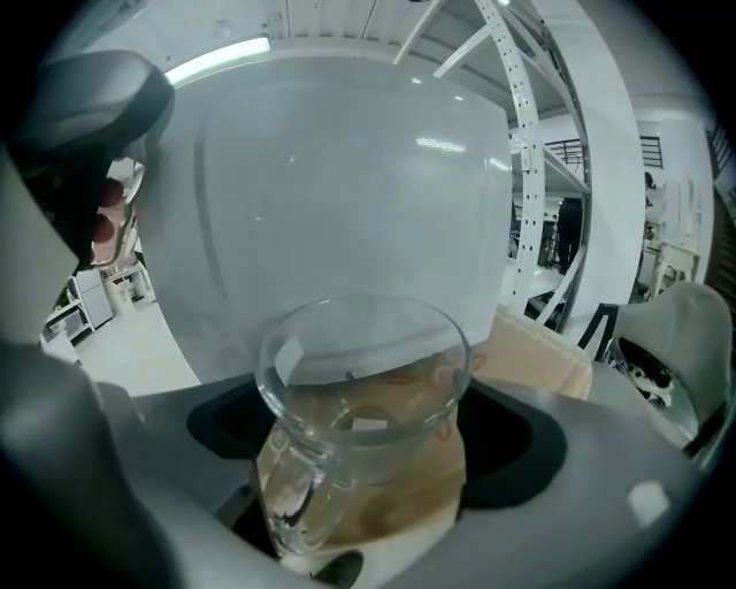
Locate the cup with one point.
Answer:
(361,426)

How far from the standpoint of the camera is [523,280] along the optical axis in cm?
34.4

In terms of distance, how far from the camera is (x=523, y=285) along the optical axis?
346 mm

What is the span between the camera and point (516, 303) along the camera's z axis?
0.365 meters

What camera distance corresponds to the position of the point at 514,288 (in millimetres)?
366
